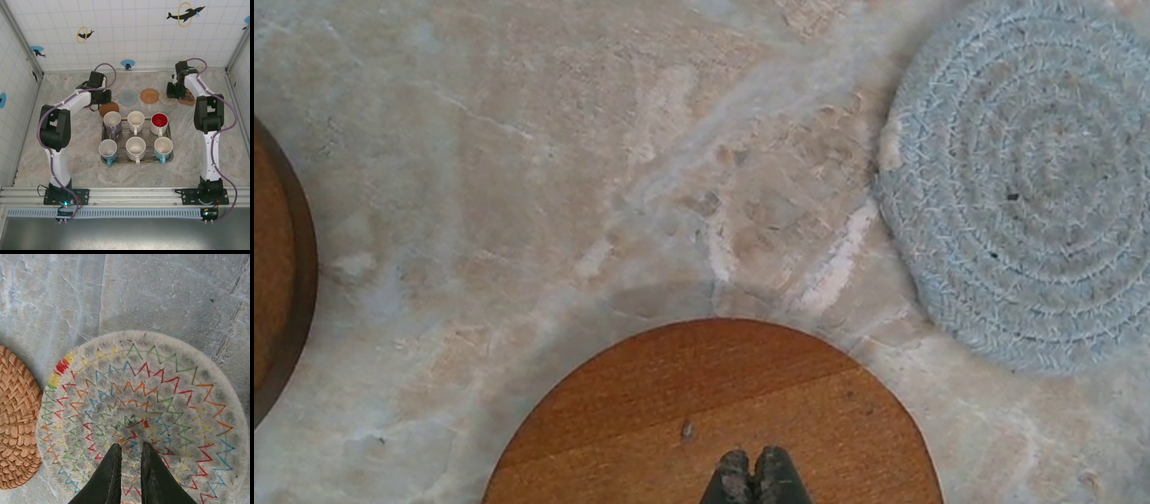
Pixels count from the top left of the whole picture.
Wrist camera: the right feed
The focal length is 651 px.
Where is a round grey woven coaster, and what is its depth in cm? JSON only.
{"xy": [1044, 175], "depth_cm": 17.8}
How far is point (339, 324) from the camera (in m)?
0.146
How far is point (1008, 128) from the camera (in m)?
0.177
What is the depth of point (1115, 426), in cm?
18.2
